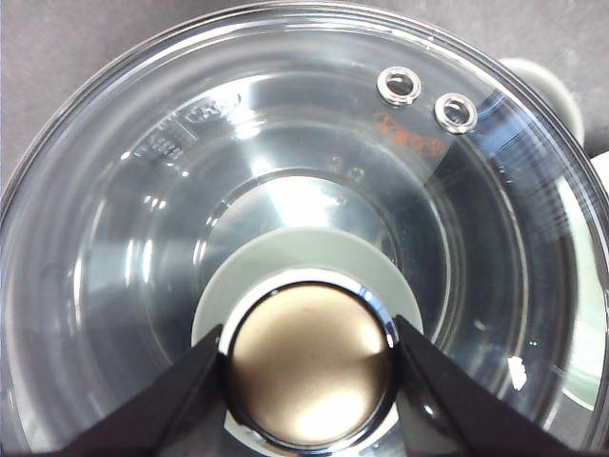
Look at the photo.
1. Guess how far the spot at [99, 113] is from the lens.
17.1 cm
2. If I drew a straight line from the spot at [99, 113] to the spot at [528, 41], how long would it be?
31.0 cm
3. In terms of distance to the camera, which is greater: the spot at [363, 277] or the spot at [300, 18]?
the spot at [300, 18]
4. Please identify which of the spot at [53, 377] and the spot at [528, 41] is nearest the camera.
the spot at [53, 377]
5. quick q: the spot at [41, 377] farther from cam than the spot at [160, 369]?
no
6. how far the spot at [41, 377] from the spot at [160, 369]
7.1 cm
